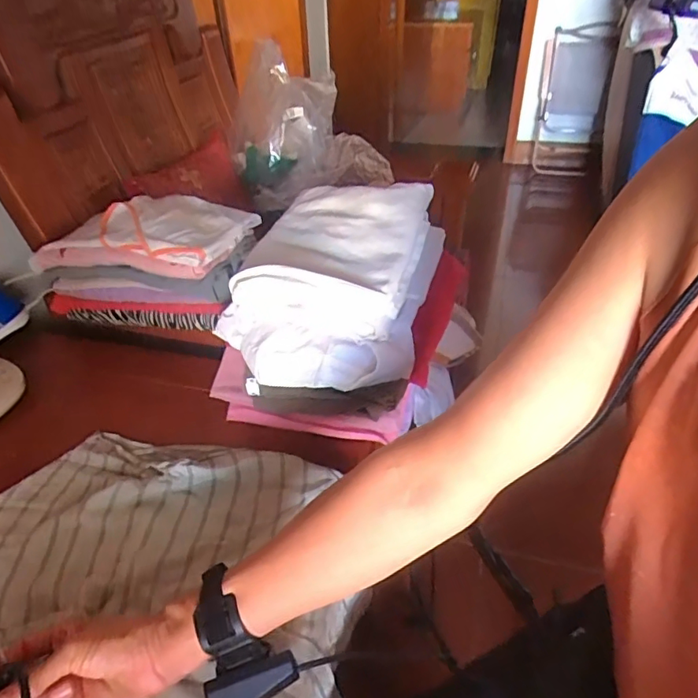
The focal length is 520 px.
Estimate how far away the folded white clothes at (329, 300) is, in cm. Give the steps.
Opposite edges: (228, 284), (430, 284)
Actual size ≈ 25.4 cm
Size in the image = 430 − 228 = 202 px
Depth = focal length × actual size / size in the image = 520 × 25.4 / 202 = 65.4 cm
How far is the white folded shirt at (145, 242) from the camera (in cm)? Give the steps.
Opposite edges: (30, 264), (260, 218)
Actual size ≈ 34.2 cm
Size in the image = √((260 − 30)² + (264 − 218)²) = 235 px
Depth = focal length × actual size / size in the image = 520 × 34.2 / 235 = 75.7 cm
